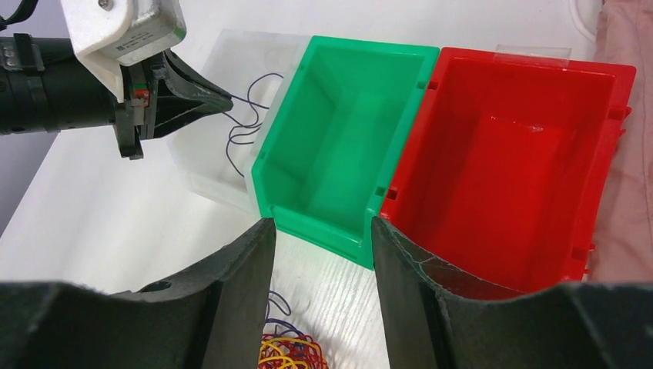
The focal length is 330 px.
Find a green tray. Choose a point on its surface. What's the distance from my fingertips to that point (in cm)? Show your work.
Where the fingertips would meet: at (321, 223), depth ≈ 15.0 cm
Green tray: at (325, 164), depth ≈ 35.2 cm
Ahead = object depth − fingertip depth = 35.2 − 15.0 = 20.2 cm
Right of the fingertips ≈ 0.2 cm
Down from the fingertips ≈ -3.9 cm
Distance = √(ahead² + right² + down²) = √(20.2² + 0.2² + (-3.9)²) = 20.6 cm
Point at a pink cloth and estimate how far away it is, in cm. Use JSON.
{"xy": [622, 257], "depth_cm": 22.0}
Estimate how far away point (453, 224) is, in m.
0.287
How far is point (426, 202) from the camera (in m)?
0.301
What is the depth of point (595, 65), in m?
0.211
